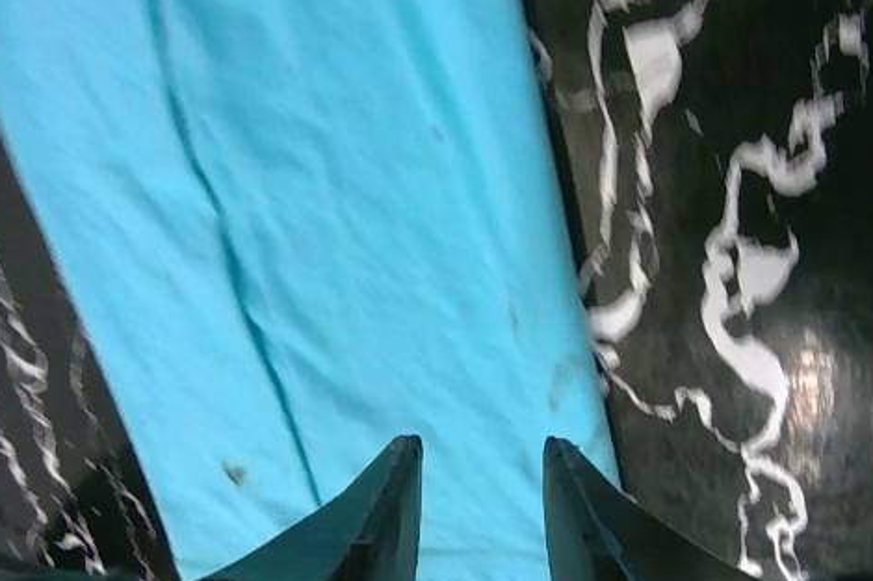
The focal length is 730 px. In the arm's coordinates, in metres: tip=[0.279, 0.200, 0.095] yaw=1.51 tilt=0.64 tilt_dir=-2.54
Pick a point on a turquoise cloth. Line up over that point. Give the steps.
Turquoise cloth: at (268, 112)
Spot straight below the gripper: (600, 329)
Offset right in the image ≈ -0.111 m
Offset up in the image ≈ 0.062 m
Image right, in the arm's axes = (cos(yaw), sin(yaw)) = (cos(1.51), sin(1.51)) = (0.061, 0.998)
Image up, in the arm's axes = (-sin(yaw), cos(yaw)) = (-0.998, 0.061)
Move = offset right × image right + offset up × image up = -0.111 × (0.061, 0.998) + 0.062 × (-0.998, 0.061) = (-0.069, -0.107) m
Goal = tip + move = (0.279, 0.200) + (-0.069, -0.107) = (0.210, 0.093) m
Length of the move = √((-0.069)² + (-0.107)²) = 0.127 m
Lined up before moving (within 0.02 m)? 0.127 ≥ 0.02, so no
